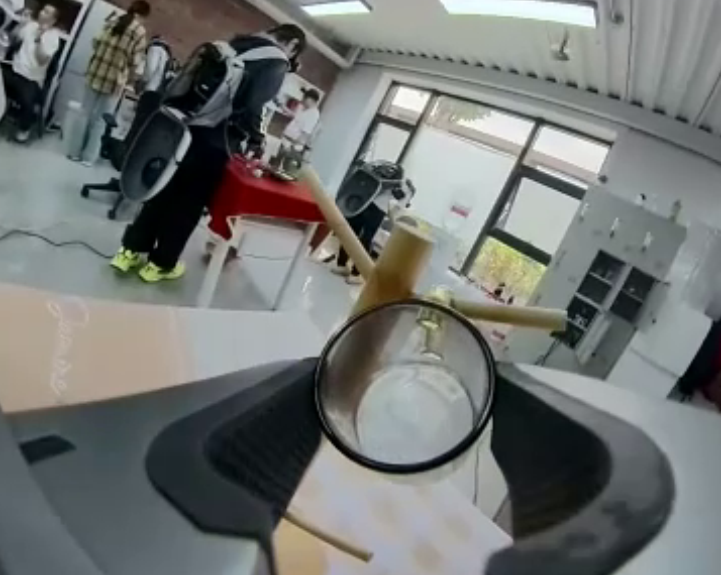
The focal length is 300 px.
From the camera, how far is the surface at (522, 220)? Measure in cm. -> Its depth is about 307.4 cm.
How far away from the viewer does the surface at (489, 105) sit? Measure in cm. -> It's 320.9 cm away.
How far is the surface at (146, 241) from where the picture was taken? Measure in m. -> The surface at (146, 241) sits about 1.639 m away.
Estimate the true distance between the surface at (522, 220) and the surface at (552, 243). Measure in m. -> My estimate is 0.431 m.
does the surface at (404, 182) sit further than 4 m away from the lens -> no
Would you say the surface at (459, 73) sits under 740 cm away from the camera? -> yes
